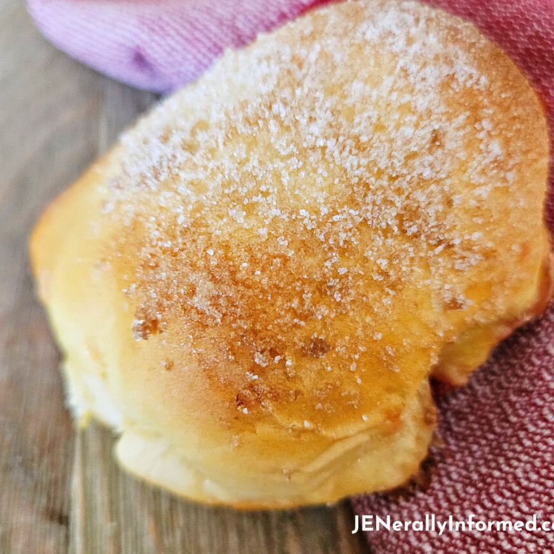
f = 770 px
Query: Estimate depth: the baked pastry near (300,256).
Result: 114 mm
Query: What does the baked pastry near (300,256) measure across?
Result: 83 mm
